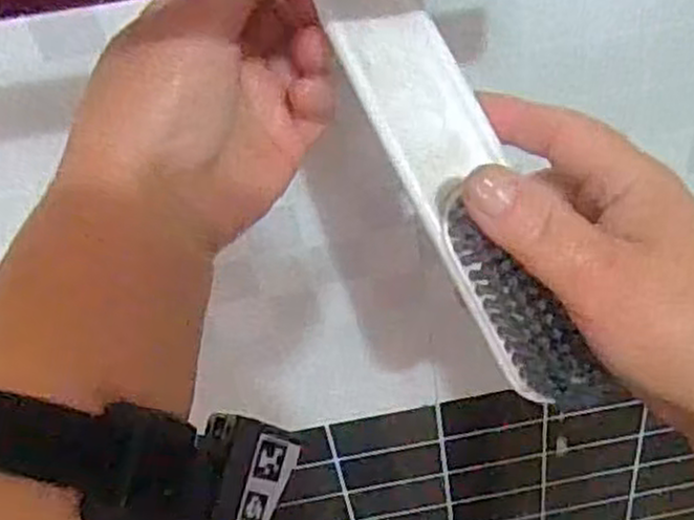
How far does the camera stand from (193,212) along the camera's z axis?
0.272 m

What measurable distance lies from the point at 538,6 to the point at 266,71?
136 millimetres

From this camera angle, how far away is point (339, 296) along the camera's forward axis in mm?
464

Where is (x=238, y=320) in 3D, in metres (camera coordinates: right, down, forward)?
(-0.063, 0.036, 0.476)

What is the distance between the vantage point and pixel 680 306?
0.232 m

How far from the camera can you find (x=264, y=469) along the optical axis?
0.276 meters

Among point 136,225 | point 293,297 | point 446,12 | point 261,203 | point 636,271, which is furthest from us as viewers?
point 293,297

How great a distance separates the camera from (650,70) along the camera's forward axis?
1.273ft

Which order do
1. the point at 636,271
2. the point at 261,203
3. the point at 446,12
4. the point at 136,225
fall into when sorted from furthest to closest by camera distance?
the point at 446,12 > the point at 261,203 > the point at 136,225 > the point at 636,271

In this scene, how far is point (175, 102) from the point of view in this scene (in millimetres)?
267

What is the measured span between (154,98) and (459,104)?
3.99 inches

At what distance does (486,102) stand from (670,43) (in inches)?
6.13

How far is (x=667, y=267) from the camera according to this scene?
23.4cm

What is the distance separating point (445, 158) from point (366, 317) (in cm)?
20.9

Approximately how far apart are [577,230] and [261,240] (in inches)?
9.04

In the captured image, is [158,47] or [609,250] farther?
[158,47]

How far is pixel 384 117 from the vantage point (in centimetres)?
27.4

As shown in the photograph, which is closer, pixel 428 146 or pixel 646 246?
pixel 646 246

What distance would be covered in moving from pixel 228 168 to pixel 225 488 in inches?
4.27

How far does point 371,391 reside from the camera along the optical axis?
1.706ft

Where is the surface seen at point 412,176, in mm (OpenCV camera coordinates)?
(22, -28, 273)

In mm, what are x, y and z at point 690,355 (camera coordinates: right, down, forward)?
(103, 29, 232)

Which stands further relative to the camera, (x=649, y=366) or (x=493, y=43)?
(x=493, y=43)
